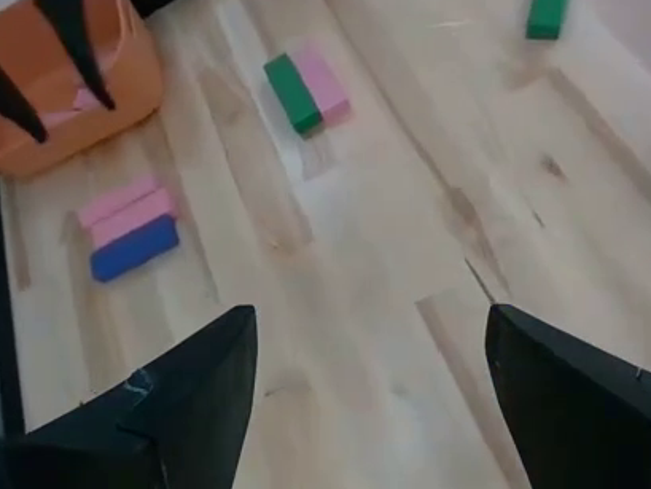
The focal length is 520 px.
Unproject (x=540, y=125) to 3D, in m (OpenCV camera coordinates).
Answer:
(0.154, -0.086, 0.367)

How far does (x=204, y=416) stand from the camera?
2.86 inches

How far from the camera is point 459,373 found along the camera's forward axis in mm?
325

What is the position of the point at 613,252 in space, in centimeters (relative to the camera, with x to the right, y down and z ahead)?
(18.2, 0.5, 32.2)

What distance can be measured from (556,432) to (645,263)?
0.284m

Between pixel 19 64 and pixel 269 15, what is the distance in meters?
0.265

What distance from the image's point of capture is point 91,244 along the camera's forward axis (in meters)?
0.458

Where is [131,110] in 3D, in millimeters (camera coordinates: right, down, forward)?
(-175, -120, 468)

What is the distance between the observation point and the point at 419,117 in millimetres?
400

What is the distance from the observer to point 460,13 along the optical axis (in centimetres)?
42.4

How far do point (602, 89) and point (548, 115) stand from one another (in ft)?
0.134

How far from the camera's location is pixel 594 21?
38.3 centimetres

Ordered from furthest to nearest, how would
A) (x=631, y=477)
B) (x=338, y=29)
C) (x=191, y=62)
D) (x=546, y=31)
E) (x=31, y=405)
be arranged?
(x=191, y=62) → (x=338, y=29) → (x=31, y=405) → (x=546, y=31) → (x=631, y=477)

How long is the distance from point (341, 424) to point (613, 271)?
19.7cm

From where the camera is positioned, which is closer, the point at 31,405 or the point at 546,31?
the point at 546,31

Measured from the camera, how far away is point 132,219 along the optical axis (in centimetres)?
43.5

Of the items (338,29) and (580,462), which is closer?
(580,462)

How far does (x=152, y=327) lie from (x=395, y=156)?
0.231 meters

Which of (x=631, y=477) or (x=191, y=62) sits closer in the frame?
(x=631, y=477)

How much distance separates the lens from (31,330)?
444 mm

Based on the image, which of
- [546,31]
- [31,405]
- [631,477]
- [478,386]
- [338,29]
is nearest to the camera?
[631,477]

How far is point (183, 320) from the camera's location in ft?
1.316

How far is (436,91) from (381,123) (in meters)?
0.050
